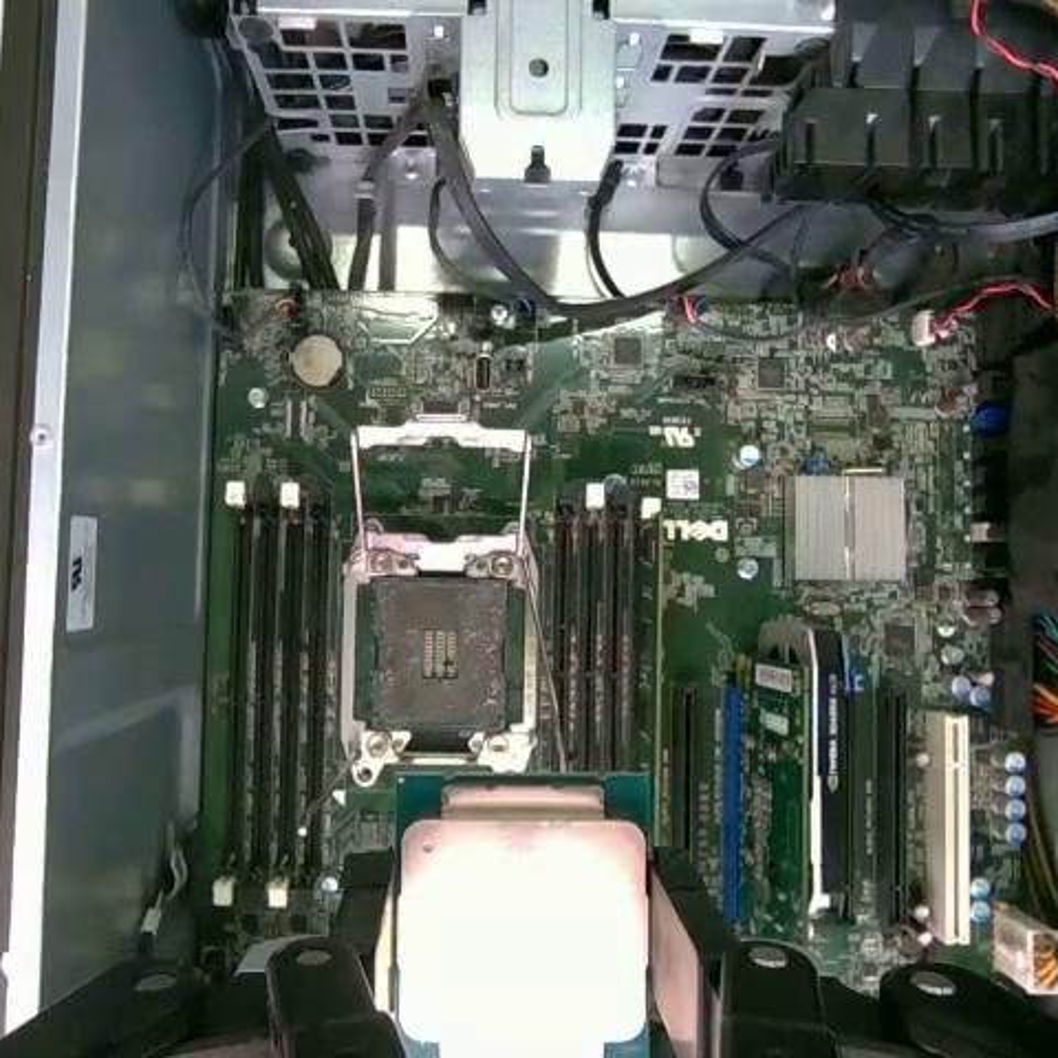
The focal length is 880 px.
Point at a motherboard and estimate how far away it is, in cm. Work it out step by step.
Location: (660, 545)
Endpoints: (211, 624), (986, 651)
Span in the image = sqrt((986 - 211)^2 + (651 - 624)^2) = 775 px
Real span ≈ 30.6 cm
Depth = focal length * real span / span in the image = 880 * 30.6 / 775 = 34.7 cm
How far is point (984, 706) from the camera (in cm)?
34.1
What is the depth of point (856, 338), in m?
0.350
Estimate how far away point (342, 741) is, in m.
0.338
